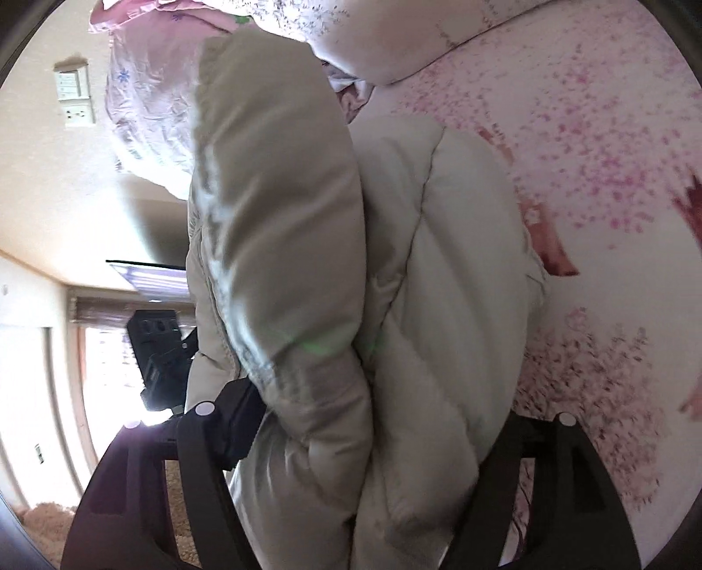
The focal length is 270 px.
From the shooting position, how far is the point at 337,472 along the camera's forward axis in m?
0.068

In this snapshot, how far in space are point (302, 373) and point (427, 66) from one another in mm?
212

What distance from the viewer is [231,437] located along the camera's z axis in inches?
2.71

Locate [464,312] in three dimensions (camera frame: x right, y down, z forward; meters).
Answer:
(0.033, 0.008, 0.070)

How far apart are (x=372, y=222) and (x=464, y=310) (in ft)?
0.129

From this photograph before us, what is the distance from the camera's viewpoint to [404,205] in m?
0.081

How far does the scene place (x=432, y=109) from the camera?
0.452 ft

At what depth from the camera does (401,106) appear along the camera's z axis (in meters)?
0.164

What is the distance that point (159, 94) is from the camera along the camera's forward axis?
194mm

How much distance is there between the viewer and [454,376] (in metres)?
0.067

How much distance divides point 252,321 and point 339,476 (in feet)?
0.183

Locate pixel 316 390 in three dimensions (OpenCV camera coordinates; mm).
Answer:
(-9, 30, 72)

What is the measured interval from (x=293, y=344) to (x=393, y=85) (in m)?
0.218

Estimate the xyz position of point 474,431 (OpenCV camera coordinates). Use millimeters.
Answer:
(36, 42, 62)

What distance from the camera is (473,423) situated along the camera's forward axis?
0.062 metres

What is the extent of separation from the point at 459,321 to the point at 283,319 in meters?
0.049

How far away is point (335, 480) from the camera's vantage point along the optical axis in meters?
0.068
